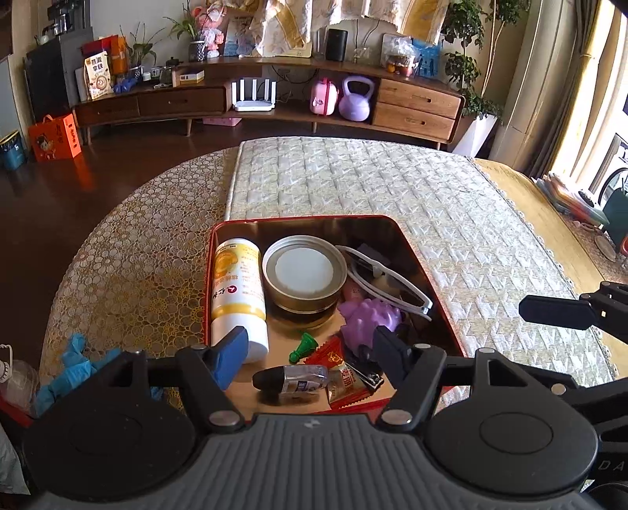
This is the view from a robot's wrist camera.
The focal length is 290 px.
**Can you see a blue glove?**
yes

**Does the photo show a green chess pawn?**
yes

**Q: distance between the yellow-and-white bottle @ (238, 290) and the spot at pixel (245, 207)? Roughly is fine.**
About 0.19 m.

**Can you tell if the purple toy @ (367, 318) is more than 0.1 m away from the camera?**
yes

